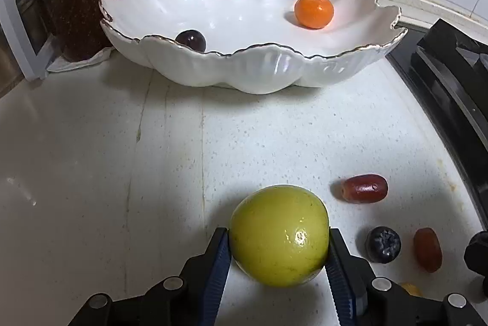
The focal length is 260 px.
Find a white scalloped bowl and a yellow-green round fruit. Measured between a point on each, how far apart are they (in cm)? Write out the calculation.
White scalloped bowl: at (240, 2), depth: about 28.6 cm
Yellow-green round fruit: at (280, 225), depth: about 10.1 cm
Offset in the image plane: about 23.9 cm
Depth offset = 28.6 - 10.1 = 18.5 cm
Distance = sqrt(offset in the image plane^2 + depth offset^2) = sqrt(23.9^2 + 18.5^2) = 30.2 cm
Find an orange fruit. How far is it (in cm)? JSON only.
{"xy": [314, 11], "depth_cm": 24.3}
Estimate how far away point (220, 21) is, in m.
0.257
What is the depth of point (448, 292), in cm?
13.2
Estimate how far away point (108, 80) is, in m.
0.200
